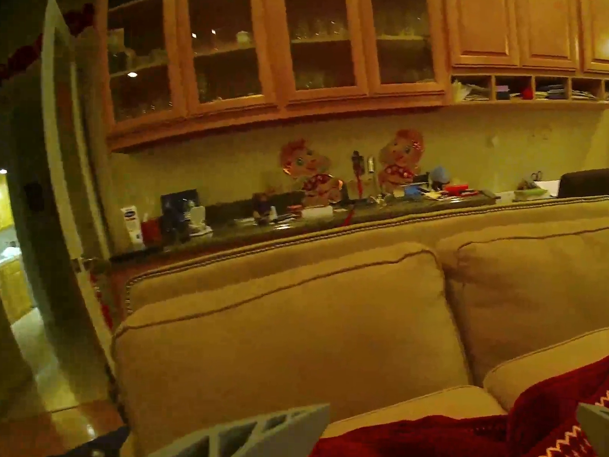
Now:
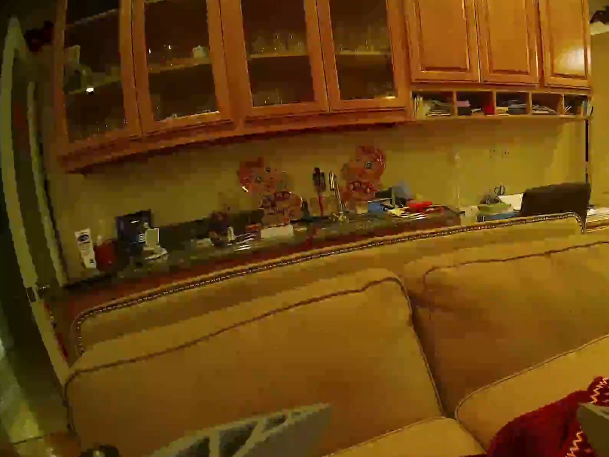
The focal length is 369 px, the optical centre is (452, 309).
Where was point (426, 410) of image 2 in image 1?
[454, 375]
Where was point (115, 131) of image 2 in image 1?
[161, 113]
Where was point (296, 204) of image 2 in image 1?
[335, 187]
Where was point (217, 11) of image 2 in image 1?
out of view
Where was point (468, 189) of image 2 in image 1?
[505, 175]
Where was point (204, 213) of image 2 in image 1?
[248, 194]
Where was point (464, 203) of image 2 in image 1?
[500, 189]
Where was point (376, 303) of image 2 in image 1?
[411, 274]
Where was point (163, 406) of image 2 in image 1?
[206, 361]
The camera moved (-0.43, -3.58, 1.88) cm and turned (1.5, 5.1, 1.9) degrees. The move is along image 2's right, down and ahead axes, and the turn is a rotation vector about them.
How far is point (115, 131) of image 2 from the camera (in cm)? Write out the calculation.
In image 1: (161, 113)
Lens distortion: too large to triangulate
Estimated depth ≈ 130.1 cm
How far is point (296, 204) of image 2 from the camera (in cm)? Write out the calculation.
In image 1: (335, 187)
Lens distortion: small
Corrected for the turn = (335, 187) rotated by (-1.5, -5.1, -1.9) degrees = (295, 198)
Shift in y = 198 − 204 = -6 px, too small to triangulate
Estimated depth ≈ 199.9 cm
